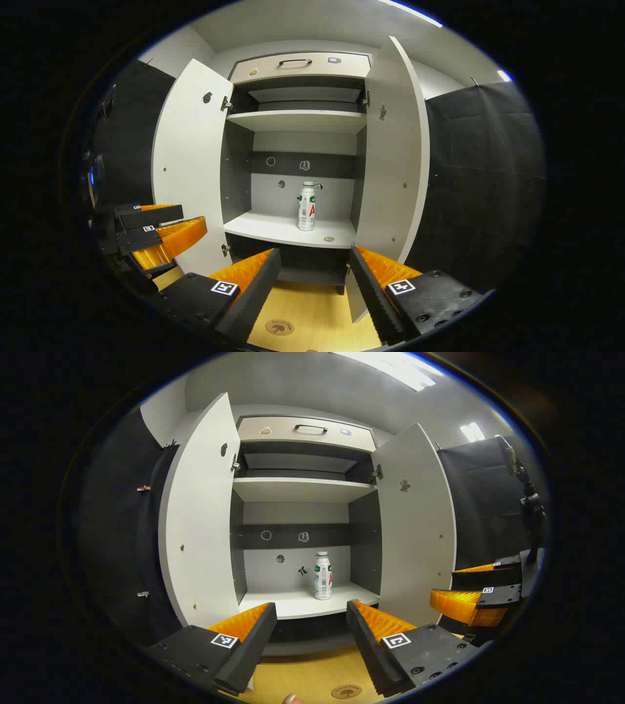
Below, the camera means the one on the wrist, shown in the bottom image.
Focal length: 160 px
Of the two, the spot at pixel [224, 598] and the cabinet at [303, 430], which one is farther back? The cabinet at [303, 430] lies farther out.
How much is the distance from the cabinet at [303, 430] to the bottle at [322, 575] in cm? About 60.4cm.
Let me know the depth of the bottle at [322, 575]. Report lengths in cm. It's about 53.2cm away.
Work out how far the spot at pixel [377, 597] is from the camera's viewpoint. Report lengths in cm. 49.8cm or so.
